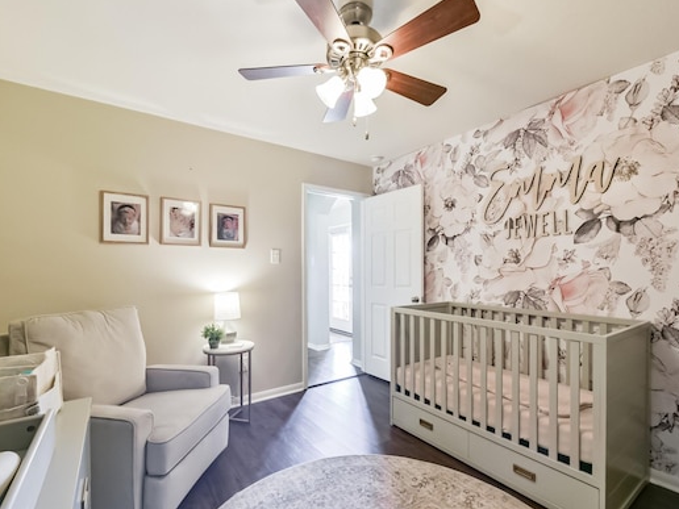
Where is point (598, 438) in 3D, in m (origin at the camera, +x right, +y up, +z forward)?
(1.15, -0.82, 1.44)

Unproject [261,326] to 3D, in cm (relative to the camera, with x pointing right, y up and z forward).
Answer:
(-71, -66, 289)

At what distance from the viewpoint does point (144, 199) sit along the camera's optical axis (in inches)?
94.1

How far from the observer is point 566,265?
2225 millimetres

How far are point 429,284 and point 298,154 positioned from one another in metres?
1.78

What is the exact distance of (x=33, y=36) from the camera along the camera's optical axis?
1635 millimetres

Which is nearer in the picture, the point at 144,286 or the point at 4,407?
the point at 4,407

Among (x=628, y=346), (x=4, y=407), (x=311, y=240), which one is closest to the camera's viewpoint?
(x=4, y=407)

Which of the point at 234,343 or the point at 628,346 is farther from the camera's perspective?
the point at 234,343

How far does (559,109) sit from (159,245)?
3.02m

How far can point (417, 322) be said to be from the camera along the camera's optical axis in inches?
97.6

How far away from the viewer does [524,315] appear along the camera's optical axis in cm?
237

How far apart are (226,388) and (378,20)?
2.18 meters

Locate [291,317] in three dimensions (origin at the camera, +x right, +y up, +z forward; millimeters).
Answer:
(-467, -609, 3076)

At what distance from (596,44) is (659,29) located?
25 cm

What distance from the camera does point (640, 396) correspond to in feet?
5.71

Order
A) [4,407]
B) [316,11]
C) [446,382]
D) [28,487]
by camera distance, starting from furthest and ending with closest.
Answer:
1. [446,382]
2. [316,11]
3. [4,407]
4. [28,487]

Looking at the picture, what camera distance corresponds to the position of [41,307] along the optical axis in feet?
6.67

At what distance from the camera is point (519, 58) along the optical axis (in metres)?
1.85

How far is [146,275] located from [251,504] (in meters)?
1.79

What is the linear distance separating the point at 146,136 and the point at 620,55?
9.96ft

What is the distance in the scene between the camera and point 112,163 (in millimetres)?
2284

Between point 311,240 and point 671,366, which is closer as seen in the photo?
point 671,366
